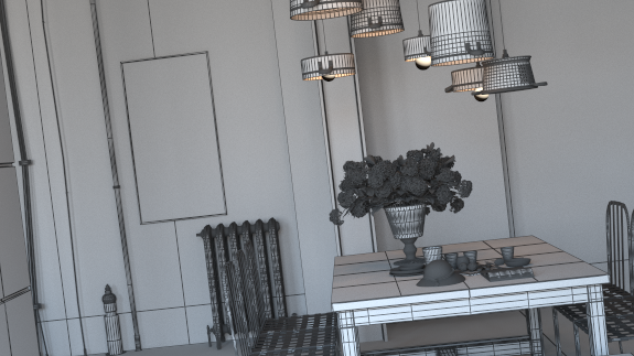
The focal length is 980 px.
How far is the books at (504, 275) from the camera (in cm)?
458.7
